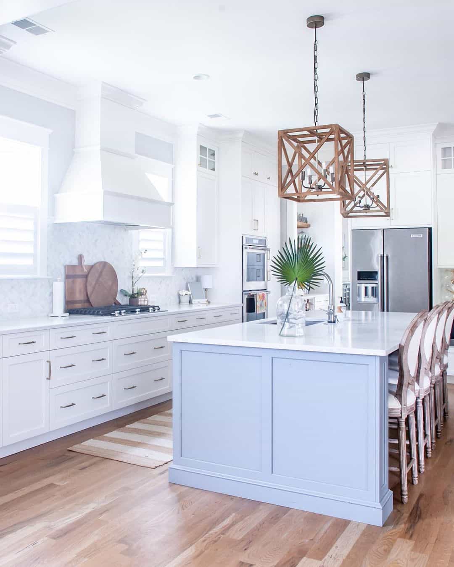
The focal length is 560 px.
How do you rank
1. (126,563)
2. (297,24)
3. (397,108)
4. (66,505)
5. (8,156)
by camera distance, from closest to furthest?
1. (126,563)
2. (66,505)
3. (297,24)
4. (8,156)
5. (397,108)

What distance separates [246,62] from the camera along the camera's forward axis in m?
4.36

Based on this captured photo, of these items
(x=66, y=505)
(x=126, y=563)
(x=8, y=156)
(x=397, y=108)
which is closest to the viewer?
(x=126, y=563)

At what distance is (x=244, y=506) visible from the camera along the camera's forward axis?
297 centimetres

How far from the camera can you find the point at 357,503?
2.78 metres

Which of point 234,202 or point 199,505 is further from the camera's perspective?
point 234,202

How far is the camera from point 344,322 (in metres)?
4.25

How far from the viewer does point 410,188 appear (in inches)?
260

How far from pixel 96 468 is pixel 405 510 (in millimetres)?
1871

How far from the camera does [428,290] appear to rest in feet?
21.1

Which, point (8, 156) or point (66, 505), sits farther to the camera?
point (8, 156)

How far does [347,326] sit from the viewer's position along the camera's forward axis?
12.8 ft

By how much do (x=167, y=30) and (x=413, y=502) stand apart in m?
3.30

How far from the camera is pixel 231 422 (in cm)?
314

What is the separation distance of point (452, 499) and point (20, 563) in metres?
2.22

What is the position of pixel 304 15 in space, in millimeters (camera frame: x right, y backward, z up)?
(496, -3555, 1712)

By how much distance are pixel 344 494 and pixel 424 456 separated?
1249mm

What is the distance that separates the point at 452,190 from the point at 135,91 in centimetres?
391

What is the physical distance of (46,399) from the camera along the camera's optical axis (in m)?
3.99

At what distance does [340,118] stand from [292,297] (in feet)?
11.1

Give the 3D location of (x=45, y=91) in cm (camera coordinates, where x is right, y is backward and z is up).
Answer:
(-150, -461, 159)

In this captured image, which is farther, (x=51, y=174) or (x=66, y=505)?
(x=51, y=174)

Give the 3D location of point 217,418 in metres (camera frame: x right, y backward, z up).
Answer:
(-0.05, -3.19, -0.77)
